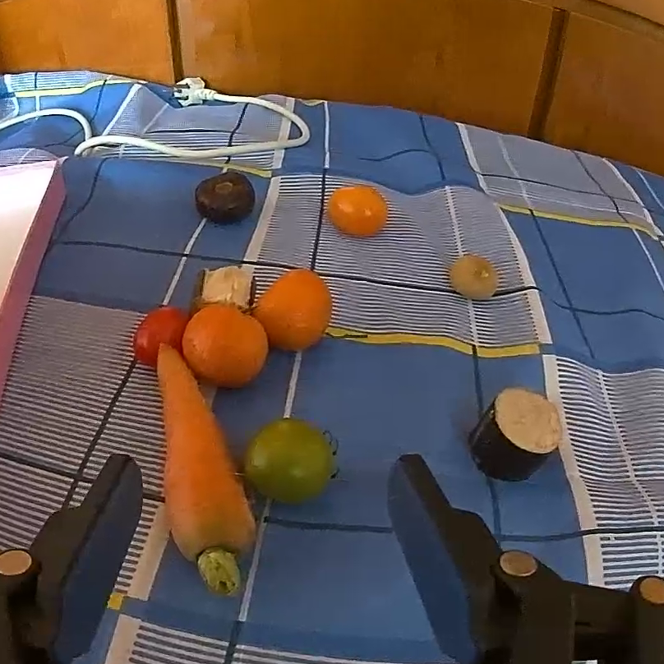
Input: Is the green fruit located at (290, 456) too wide to go between the gripper's fingers at their full opening of 5 cm? (yes/no)
Output: No
Input: If the robot picked up the red tomato located at (162, 326), would it need to carry it left or right to reach the green fruit located at (290, 456)?
Output: Right
Input: In camera terms, the target is the carrot located at (213, 527): what left/right, up/down and forward/back move should the green fruit located at (290, 456) make to get there?
Output: Left by 2.6 cm; down by 2.0 cm; back by 2.0 cm
Input: Fingers open to 5.7 cm. Is the carrot narrow enough for them? (yes/no)
Output: Yes
Input: Toward the carrot in the image: is the red tomato located at (162, 326) moved up or down?
Output: Down
